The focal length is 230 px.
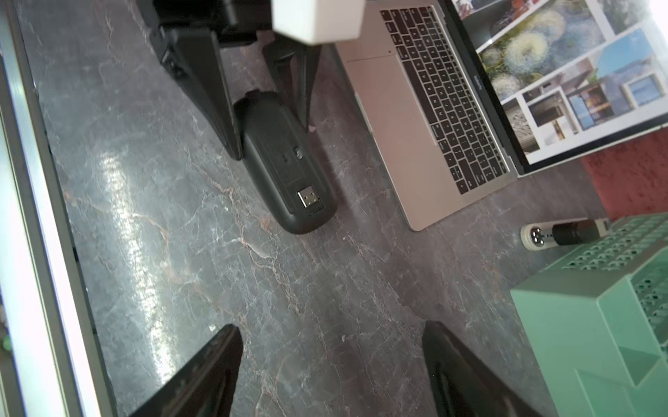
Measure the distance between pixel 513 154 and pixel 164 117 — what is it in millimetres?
461

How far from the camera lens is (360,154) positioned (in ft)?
0.959

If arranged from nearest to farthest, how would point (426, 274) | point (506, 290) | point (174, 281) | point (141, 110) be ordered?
point (174, 281) < point (141, 110) < point (426, 274) < point (506, 290)

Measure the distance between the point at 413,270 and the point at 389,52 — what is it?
0.916ft

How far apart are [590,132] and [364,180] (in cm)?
29.6

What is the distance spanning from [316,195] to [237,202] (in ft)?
0.328

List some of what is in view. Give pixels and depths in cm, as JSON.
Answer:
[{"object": "slim silver laptop", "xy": [416, 108], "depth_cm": 32.4}]

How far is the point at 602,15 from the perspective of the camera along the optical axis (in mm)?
273

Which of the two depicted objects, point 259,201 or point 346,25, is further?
point 259,201

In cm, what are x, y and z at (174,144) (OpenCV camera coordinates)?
(-15.4, -5.5, 23.1)

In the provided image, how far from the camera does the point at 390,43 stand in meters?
0.335

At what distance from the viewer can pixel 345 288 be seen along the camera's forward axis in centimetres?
25.2

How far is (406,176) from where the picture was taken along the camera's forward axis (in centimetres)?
29.5

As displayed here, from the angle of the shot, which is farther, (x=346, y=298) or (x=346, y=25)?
(x=346, y=298)

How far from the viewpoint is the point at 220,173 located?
9.38 inches

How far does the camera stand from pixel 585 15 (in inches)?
11.11

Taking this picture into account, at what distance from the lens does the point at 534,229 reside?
1.124 ft

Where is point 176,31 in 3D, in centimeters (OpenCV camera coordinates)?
(-7.9, -8.3, 12.0)
